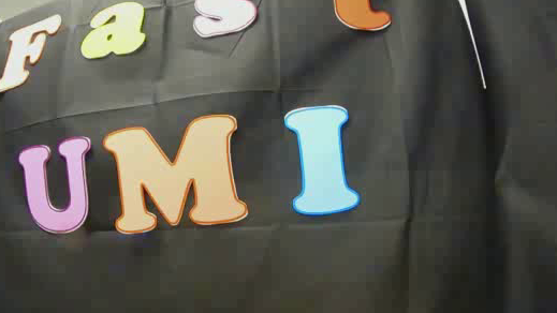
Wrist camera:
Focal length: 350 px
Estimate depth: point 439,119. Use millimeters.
The depth is 899 millimeters.
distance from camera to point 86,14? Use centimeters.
Point 86,14 sits about 101.3 centimeters away.
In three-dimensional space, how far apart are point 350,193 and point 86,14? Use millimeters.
I'd say 1096 millimeters.
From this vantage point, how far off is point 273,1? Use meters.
1.008 meters from the camera.
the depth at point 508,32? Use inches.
I'd estimate 33.0 inches.
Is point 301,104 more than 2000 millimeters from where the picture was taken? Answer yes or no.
No
